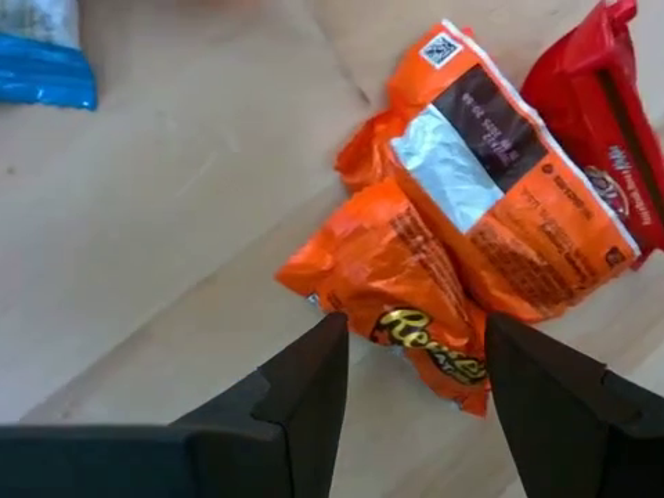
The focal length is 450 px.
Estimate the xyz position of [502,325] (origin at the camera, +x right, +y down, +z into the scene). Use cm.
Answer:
(3.7, 1.6, 9.3)

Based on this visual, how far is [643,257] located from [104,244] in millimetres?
153

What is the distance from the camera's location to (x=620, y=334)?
14.6 centimetres

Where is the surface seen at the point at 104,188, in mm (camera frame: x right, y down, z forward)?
(-53, -14, 111)

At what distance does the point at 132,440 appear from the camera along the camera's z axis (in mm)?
37

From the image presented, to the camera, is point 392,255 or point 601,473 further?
point 392,255

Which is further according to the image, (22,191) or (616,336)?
(616,336)

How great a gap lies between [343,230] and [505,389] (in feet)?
0.171

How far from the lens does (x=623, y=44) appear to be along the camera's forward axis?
0.102 metres

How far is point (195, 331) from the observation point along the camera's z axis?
121 millimetres

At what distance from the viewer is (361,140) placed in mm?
116

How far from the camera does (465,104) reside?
10.6cm

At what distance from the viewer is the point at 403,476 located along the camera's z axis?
0.464ft

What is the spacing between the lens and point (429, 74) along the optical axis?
0.355 ft

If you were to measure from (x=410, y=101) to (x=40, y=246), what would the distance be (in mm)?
94

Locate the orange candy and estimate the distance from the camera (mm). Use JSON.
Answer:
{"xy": [430, 363], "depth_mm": 113}

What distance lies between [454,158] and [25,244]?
0.337 ft

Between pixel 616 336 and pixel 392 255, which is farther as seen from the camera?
pixel 616 336
